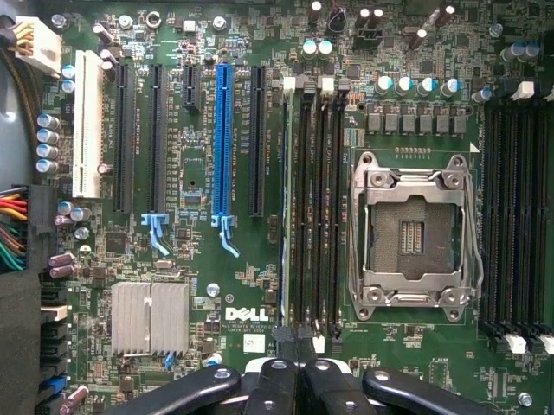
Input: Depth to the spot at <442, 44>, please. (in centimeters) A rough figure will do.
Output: 21 centimeters
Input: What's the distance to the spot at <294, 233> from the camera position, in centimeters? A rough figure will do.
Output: 21 centimeters
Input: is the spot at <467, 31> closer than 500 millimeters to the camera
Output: yes
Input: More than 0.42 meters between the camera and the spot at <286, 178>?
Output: no
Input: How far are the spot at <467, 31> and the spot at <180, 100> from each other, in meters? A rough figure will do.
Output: 0.18 meters
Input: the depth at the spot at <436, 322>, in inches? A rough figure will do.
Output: 8 inches
